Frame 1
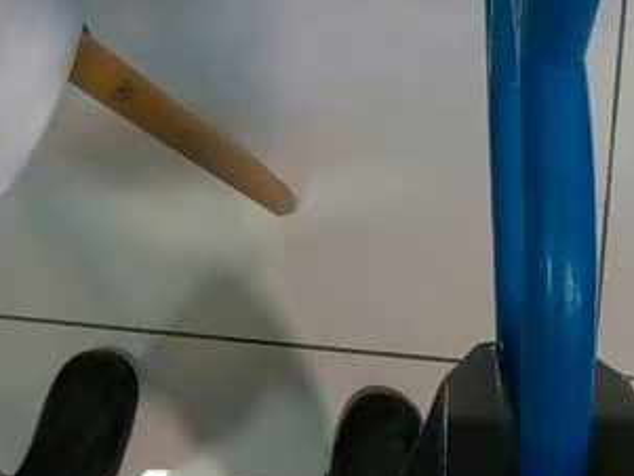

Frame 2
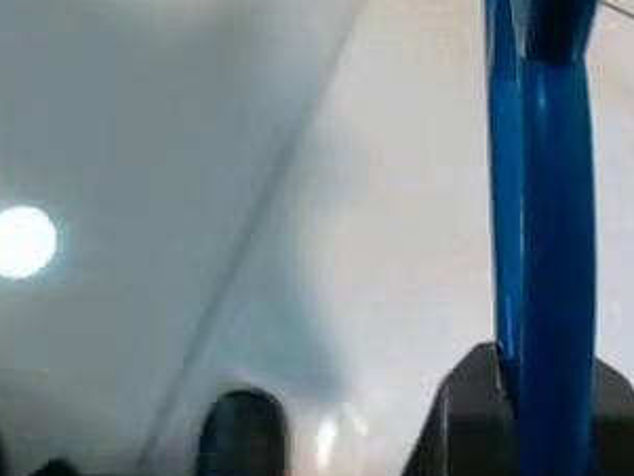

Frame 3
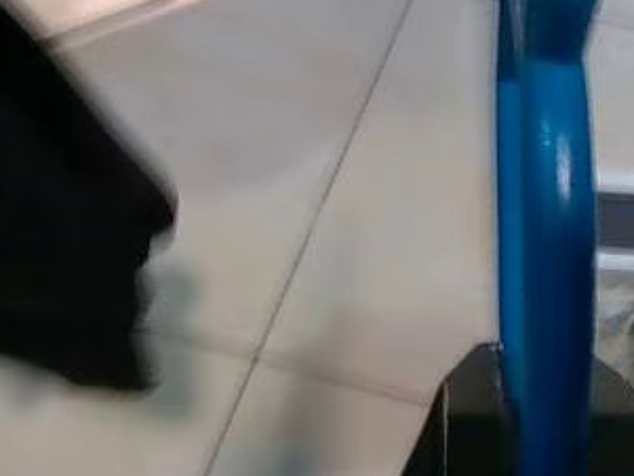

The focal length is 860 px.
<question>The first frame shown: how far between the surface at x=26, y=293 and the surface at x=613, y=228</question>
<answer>The vector from the surface at x=26, y=293 to the surface at x=613, y=228 has a length of 450 mm.</answer>
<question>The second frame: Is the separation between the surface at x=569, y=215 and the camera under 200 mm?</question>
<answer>yes</answer>
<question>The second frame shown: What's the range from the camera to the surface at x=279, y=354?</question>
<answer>The estimated depth of the surface at x=279, y=354 from the camera is 658 mm.</answer>
